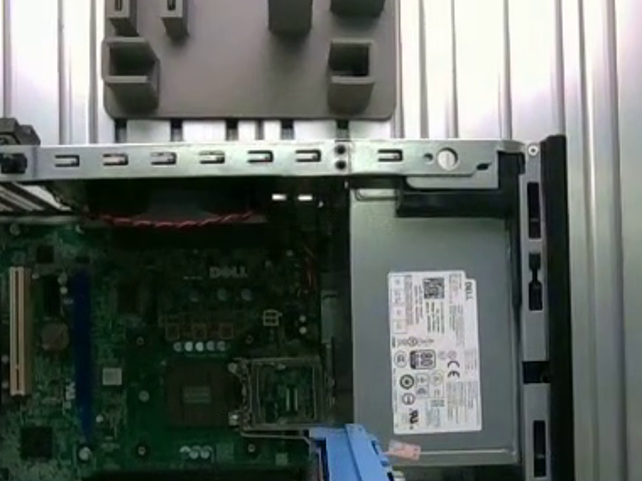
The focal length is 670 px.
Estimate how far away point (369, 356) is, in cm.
32.0
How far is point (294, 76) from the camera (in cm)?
47.6
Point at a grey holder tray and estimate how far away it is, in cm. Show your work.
Location: (254, 12)
Edge pixels: (107, 15), (396, 15)
Size in the image = 396 - 107 = 289 px
Physical size ~ 20.2 cm
Depth = focal length * physical size / size in the image = 670 * 20.2 / 289 = 46.8 cm
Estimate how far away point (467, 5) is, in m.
0.487
